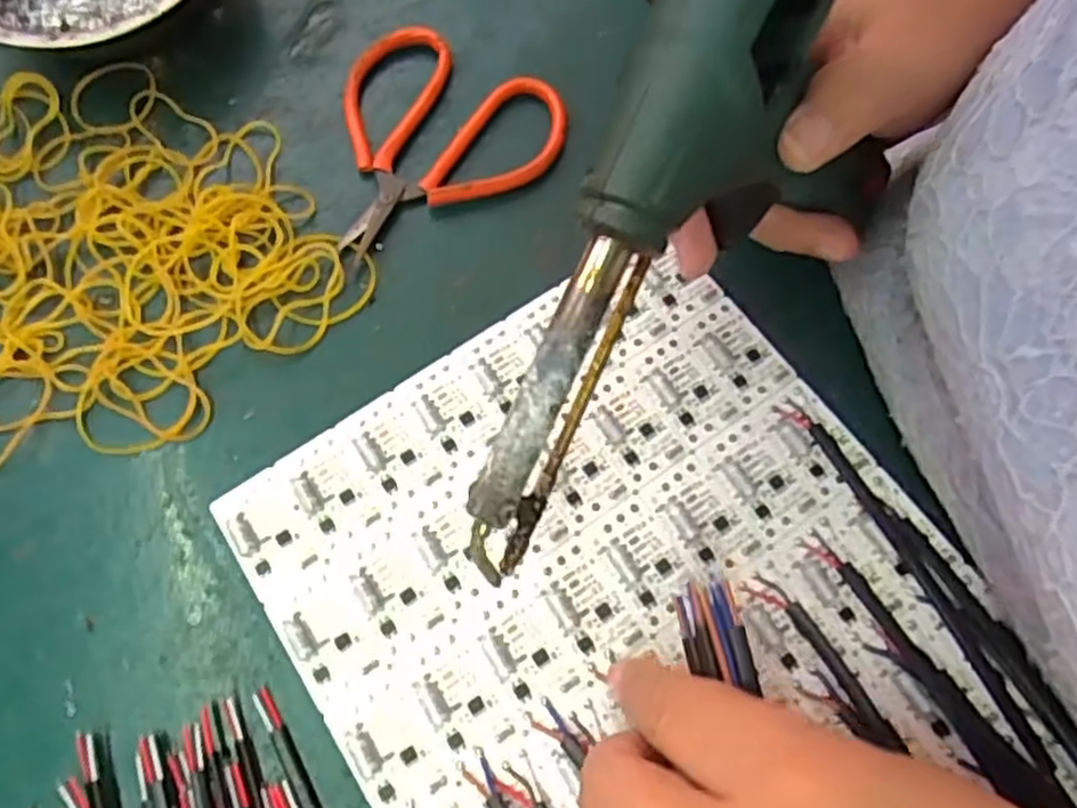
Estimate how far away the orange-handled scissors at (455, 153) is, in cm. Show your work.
Opposite edges: (371, 44), (371, 253)
Actual size across the view ≈ 8.8 cm
Apparent size = 253 - 44 = 209 px
Focal length ≈ 790 px
Distance = focal length · actual size / apparent size = 790 · 8.8 / 209 = 33.3 cm
